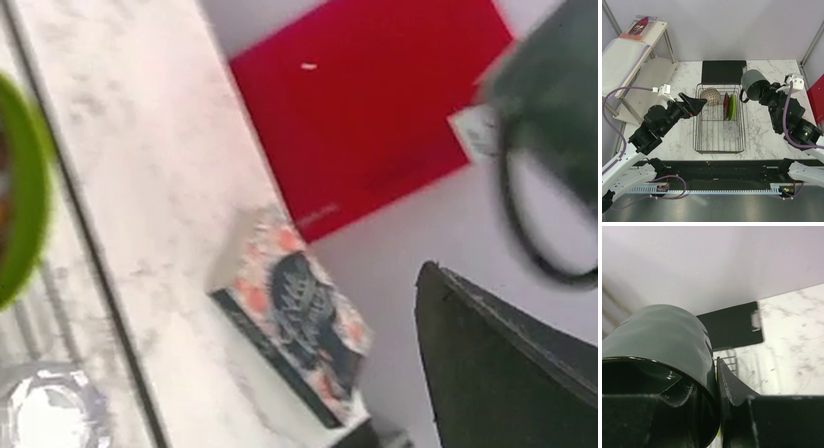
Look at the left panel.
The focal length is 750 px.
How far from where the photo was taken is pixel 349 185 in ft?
2.741

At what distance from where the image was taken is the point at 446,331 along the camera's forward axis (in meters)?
0.134

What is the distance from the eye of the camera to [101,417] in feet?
1.262

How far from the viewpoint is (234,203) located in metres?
0.772

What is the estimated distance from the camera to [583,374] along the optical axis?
9.6 centimetres

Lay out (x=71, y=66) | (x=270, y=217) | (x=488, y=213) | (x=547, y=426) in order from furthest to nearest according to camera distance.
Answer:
(x=488, y=213)
(x=270, y=217)
(x=71, y=66)
(x=547, y=426)

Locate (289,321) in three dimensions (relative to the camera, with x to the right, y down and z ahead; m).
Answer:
(-0.011, 0.094, 0.730)

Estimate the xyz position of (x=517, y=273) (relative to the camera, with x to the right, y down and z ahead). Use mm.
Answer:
(223, 51, 802)

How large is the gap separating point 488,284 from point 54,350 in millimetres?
481

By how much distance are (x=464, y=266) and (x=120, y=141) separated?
39.4 centimetres

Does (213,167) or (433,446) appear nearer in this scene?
(213,167)

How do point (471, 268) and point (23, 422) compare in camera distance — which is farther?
point (471, 268)

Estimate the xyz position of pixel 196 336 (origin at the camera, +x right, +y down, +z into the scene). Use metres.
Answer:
(-0.090, 0.098, 0.644)

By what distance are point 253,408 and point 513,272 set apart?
0.315 metres

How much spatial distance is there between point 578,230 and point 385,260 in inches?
8.01

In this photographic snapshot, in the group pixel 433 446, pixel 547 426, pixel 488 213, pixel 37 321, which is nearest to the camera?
pixel 547 426

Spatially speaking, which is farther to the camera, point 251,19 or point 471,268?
point 251,19

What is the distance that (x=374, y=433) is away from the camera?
2.809 feet

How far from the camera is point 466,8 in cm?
78.9

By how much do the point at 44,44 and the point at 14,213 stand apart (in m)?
0.311

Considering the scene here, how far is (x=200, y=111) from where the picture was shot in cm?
78.8

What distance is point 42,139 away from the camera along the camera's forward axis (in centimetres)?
37.3

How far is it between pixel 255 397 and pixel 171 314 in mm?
118
